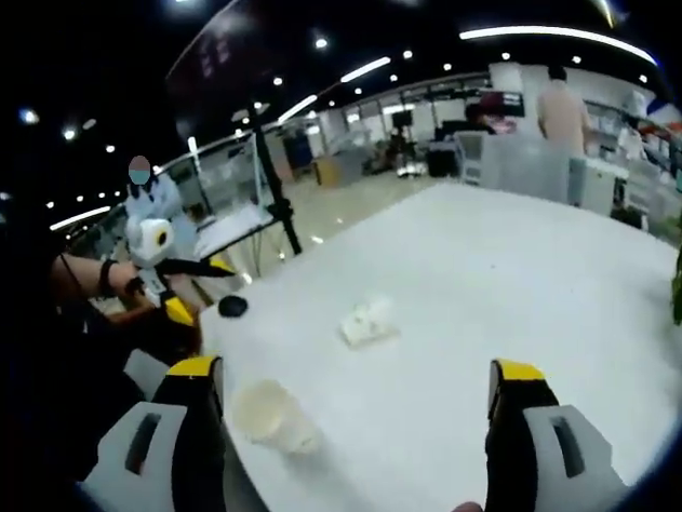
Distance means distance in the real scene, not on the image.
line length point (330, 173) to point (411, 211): 4562 mm
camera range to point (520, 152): 692 mm
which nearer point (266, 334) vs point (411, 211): point (266, 334)
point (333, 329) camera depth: 404 mm
